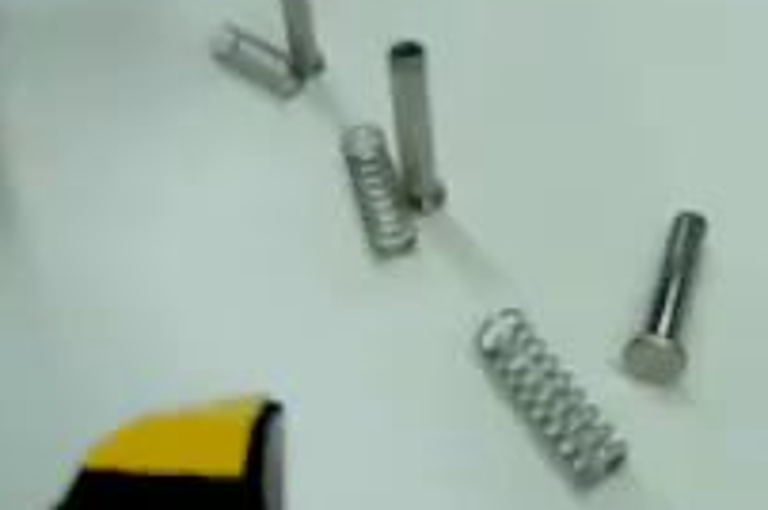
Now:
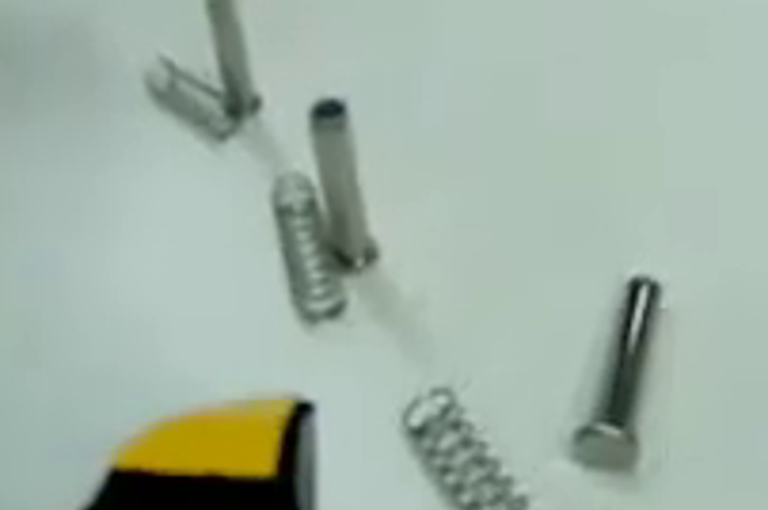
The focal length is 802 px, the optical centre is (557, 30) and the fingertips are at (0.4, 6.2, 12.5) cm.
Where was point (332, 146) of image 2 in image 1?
[408, 89]
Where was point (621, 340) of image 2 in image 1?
[669, 268]
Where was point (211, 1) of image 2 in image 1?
out of view
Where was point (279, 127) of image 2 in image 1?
[345, 84]
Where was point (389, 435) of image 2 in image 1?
[462, 358]
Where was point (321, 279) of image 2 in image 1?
[392, 219]
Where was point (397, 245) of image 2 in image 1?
[461, 189]
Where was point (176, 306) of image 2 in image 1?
[248, 247]
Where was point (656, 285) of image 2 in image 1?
[701, 220]
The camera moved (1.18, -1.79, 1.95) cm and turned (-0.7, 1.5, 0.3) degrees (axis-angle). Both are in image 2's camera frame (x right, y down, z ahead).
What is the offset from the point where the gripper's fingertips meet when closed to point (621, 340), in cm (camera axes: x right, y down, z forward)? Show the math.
Match in image 1: (669, 268)
Lens distortion: too large to triangulate
Depth ≈ 20.1 cm
Right of the camera ≈ 1.7 cm
Down from the camera ≈ 8.2 cm
From the fingertips = (right, down, depth) − fingertips = (1.7, 8.2, 20.1) − (0.4, 6.2, 12.5) = (1.3, 2.0, 7.6) cm
Between the fingers? no
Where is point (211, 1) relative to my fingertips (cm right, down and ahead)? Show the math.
Match in image 1: out of view, so can't triangulate
Depth ≈ 27.3 cm
Right of the camera ≈ -12.6 cm
Down from the camera ≈ -1.0 cm
From the fingertips = (right, down, depth) − fingertips = (-12.6, -1.0, 27.3) − (0.4, 6.2, 12.5) = (-13.0, -7.2, 14.8) cm
Between the fingers? no
